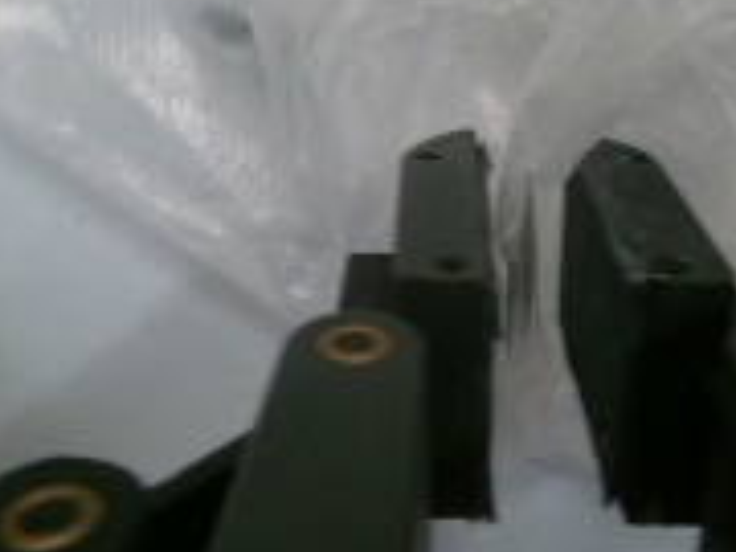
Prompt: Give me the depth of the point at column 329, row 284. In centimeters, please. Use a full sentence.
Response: From where the picture was taken, the point at column 329, row 284 is about 10.6 centimeters away.

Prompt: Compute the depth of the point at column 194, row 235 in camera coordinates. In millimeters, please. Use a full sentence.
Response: The z-distance from the camera to the point at column 194, row 235 is 115 millimeters.

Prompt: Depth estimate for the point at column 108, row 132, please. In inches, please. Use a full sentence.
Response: The distance between the lens and the point at column 108, row 132 is 4.6 inches.

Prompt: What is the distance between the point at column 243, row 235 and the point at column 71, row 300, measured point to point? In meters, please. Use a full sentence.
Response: The point at column 71, row 300 lies at a distance from the point at column 243, row 235 of about 0.024 meters.

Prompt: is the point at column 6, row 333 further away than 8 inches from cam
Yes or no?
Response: no

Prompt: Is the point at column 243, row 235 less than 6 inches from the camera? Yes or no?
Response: yes

